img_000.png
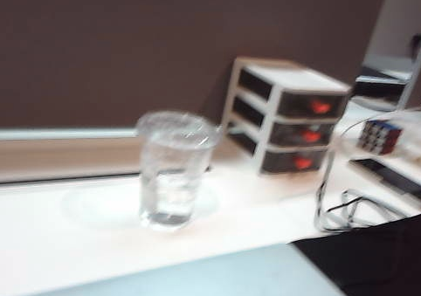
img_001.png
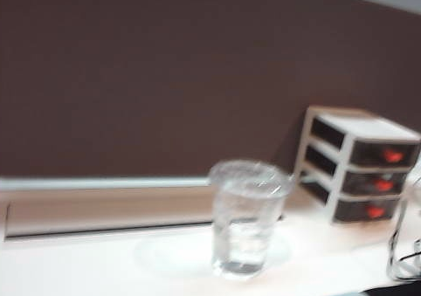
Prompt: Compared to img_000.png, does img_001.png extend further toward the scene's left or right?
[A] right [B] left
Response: B

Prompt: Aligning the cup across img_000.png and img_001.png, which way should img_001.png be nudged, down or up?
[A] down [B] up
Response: B

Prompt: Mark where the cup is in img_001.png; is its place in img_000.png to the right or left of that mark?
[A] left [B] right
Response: A

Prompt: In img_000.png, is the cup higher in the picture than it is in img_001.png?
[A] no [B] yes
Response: B

